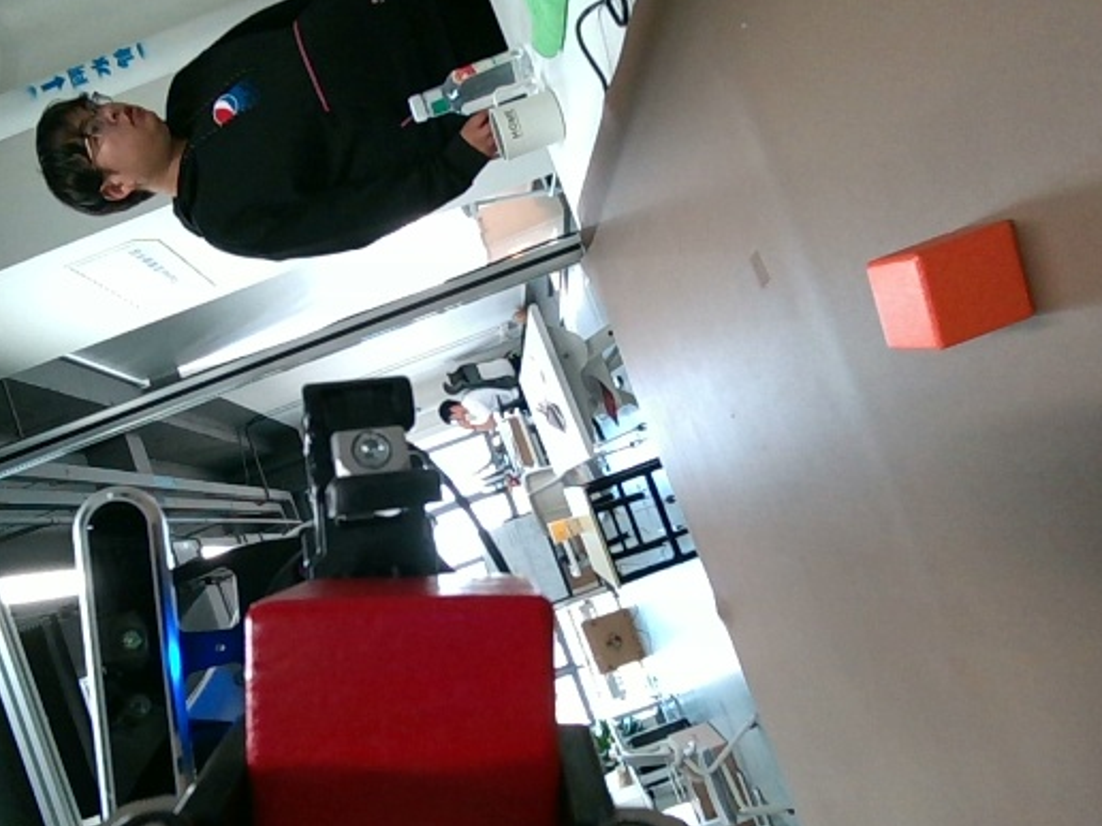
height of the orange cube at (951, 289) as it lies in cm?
5.1 cm
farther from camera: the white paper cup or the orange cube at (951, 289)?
the white paper cup
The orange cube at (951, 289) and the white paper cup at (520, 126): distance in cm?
98.5 cm
